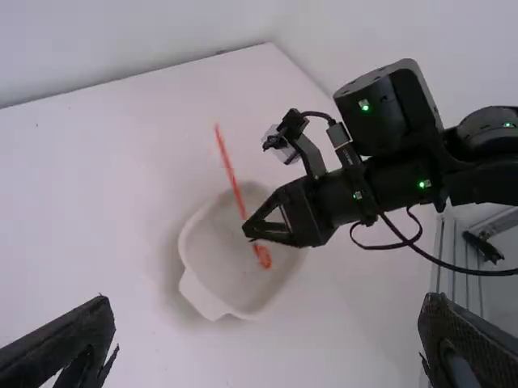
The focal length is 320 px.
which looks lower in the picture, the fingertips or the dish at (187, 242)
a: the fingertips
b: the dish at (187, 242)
a
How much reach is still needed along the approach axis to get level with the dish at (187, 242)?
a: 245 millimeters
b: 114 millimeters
a
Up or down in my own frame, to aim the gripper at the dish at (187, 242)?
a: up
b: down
b
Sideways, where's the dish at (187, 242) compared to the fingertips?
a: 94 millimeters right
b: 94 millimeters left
b
